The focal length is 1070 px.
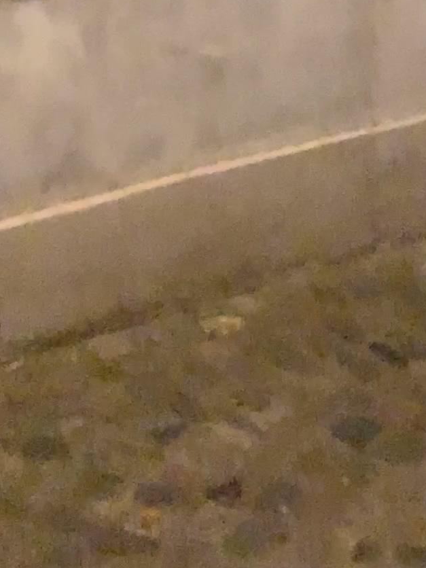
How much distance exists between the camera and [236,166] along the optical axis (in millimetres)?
2579

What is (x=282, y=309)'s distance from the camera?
2605 mm

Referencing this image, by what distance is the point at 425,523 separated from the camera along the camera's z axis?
1854 mm

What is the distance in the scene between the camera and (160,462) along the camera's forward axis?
2.07 metres

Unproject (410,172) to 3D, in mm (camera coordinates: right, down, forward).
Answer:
(545, -310, 2922)

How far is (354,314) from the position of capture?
2.59 metres

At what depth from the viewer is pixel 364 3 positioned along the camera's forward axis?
8.71 feet

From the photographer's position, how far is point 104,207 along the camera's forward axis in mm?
2393

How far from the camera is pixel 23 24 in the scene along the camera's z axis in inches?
85.0

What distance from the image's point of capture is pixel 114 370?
7.69 ft
